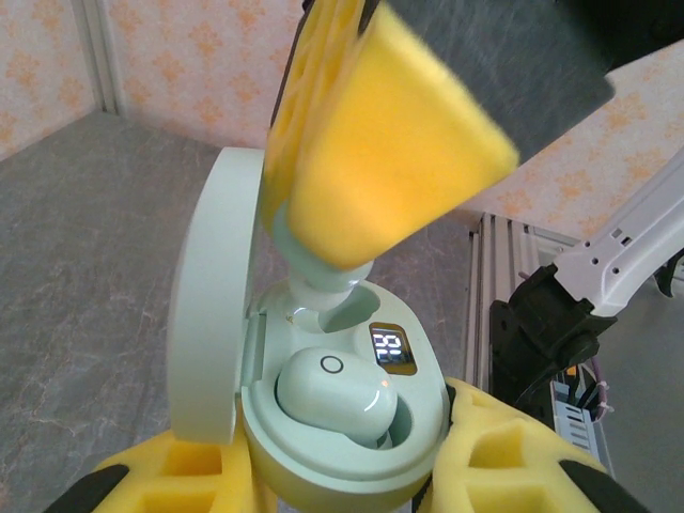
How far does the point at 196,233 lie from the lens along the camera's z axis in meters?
0.063

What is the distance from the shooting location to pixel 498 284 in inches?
24.07

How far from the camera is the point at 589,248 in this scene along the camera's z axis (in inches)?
15.28

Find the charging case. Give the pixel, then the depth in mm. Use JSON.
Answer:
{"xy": [331, 476], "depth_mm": 63}

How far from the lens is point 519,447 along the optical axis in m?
0.065

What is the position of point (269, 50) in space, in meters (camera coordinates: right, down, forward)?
(-0.106, -0.329, 0.665)

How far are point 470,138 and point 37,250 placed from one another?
1.931 ft

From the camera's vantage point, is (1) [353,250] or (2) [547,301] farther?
(2) [547,301]

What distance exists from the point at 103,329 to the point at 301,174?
1.510 feet

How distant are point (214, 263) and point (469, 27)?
53 millimetres

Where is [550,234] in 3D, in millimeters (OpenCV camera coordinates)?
(368, -39, 719)

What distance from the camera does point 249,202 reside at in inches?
2.66

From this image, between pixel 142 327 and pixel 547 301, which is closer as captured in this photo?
pixel 547 301

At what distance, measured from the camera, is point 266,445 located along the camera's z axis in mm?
65

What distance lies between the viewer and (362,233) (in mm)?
70

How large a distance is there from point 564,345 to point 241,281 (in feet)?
1.382

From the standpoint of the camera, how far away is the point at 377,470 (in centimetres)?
6.4

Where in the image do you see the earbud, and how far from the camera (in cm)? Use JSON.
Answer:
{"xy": [321, 298], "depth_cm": 9.3}

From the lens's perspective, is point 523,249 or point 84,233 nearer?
point 84,233
